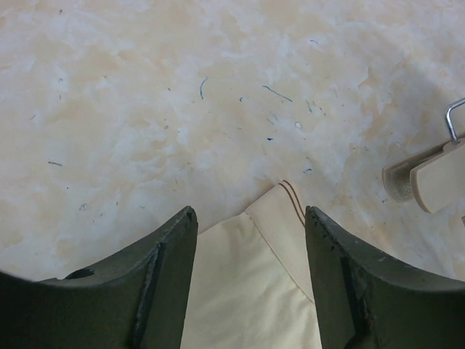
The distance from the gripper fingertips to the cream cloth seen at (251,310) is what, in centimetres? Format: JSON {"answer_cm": 6.4}
